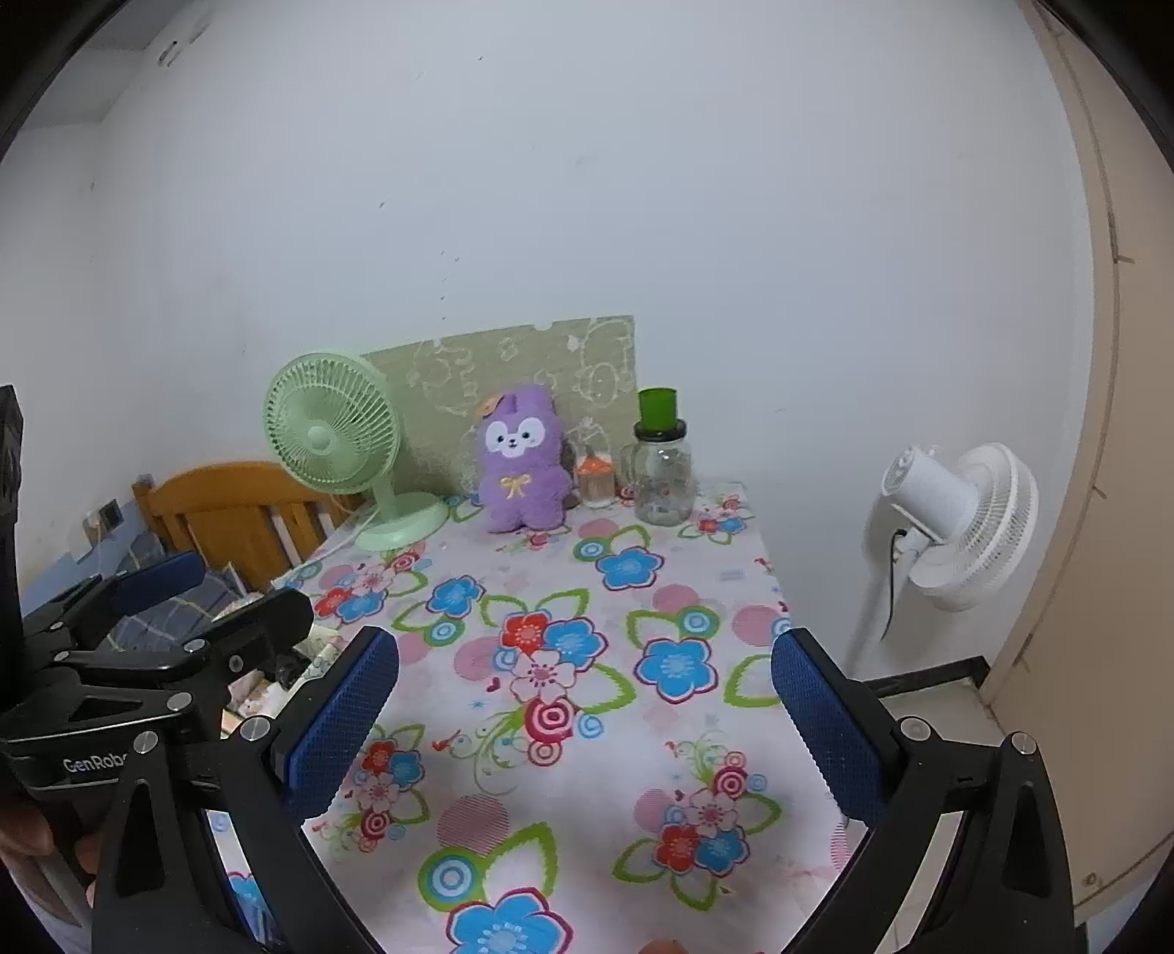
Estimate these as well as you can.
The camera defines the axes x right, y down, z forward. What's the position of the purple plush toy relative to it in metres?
(-0.087, -0.034, 0.649)
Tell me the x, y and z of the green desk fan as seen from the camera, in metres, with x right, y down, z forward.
(-0.335, -0.107, 0.528)
